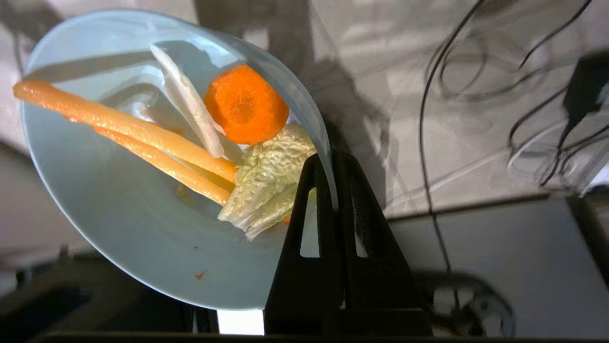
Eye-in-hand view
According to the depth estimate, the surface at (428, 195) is 87.0 cm from the camera.
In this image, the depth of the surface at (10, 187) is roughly 83.8 cm.
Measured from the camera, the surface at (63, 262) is 36.6 cm away.
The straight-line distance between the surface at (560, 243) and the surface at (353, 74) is 65.6 cm.
